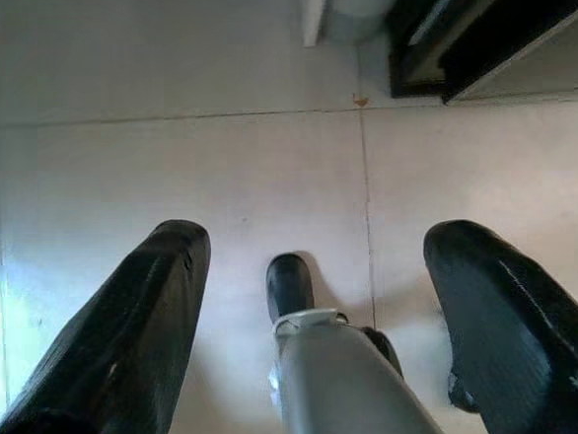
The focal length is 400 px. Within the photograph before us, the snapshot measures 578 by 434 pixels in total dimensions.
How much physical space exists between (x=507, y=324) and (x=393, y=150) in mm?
596

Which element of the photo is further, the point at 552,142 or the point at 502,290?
the point at 552,142

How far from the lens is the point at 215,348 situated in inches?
24.67

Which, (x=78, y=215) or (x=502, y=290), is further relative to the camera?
(x=78, y=215)

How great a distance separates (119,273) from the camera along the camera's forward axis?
71 mm

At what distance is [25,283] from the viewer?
61.7cm

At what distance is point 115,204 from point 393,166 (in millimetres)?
437

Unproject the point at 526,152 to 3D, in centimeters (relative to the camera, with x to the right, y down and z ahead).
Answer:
(38.8, -10.6, 64.6)

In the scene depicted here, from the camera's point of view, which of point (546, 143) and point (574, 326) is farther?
point (546, 143)

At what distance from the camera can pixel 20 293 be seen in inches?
24.31

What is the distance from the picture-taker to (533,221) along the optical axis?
0.65 meters

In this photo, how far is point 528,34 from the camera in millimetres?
376

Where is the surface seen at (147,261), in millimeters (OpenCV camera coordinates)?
(-26, 8, 74)

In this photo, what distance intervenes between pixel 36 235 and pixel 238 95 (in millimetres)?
379

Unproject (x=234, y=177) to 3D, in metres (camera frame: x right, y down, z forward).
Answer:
(-0.085, -0.063, 0.625)

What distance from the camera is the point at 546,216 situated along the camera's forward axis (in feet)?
2.13

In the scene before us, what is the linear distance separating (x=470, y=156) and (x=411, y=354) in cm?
33.4

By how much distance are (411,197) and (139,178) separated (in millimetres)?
428

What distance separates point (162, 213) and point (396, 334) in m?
0.42

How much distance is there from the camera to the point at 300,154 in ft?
2.06

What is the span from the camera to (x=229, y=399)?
62.5cm
